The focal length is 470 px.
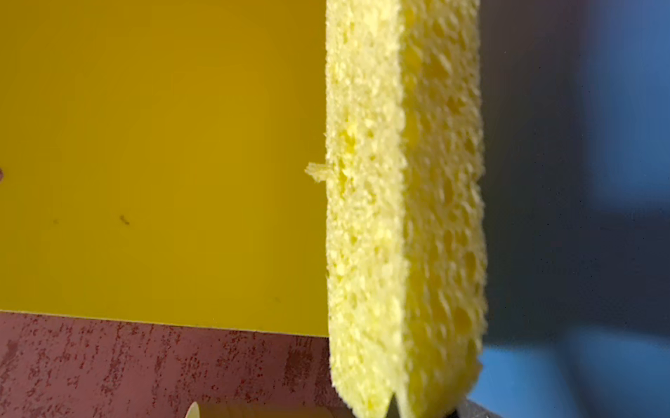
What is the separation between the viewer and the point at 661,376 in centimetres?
7.9

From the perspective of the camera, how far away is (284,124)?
0.637ft

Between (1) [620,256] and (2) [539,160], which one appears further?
(2) [539,160]

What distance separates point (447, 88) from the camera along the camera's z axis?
0.261 feet

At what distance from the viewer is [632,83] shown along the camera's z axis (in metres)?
0.091

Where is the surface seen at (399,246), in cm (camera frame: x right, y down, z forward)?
(1.1, 0.5, 8.0)

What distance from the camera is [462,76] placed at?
0.080 metres

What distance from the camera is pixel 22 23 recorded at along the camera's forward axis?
165mm

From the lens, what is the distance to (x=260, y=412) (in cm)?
42.3

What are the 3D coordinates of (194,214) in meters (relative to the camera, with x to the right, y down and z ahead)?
(-0.049, 0.000, 0.183)

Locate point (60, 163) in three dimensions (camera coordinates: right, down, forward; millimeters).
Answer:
(-86, -15, 169)

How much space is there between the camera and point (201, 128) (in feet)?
0.602

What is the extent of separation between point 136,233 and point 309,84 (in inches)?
3.20

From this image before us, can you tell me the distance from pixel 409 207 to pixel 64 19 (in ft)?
0.487

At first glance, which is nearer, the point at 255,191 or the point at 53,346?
the point at 255,191

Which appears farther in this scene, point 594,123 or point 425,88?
point 594,123

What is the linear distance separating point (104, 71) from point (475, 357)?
0.503 ft

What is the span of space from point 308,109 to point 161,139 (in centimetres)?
5.5

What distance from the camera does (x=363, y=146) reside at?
3.90 inches

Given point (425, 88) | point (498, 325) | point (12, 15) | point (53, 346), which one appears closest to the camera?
point (425, 88)

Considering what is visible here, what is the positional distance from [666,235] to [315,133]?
141 millimetres

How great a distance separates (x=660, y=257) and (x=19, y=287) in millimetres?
176

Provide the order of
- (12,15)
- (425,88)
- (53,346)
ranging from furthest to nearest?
(53,346) → (12,15) → (425,88)
